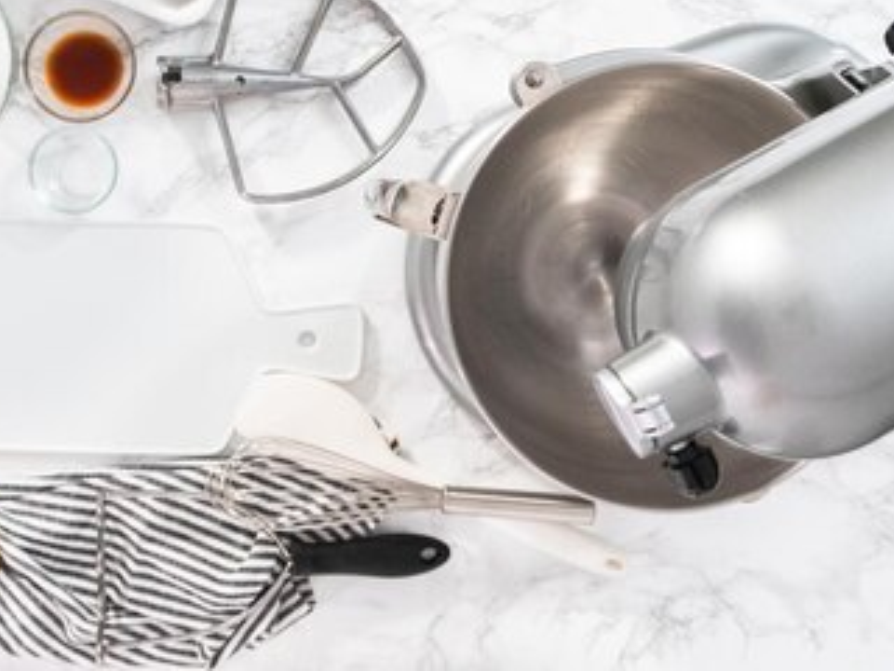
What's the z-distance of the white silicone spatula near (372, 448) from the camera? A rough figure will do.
around 115 centimeters
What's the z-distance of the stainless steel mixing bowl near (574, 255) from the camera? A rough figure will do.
around 111 centimeters
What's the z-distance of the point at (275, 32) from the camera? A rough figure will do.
around 121 centimeters
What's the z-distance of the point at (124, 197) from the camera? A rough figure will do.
around 122 centimeters
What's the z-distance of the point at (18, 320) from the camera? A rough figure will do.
around 122 centimeters
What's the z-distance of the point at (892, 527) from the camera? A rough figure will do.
around 123 centimeters
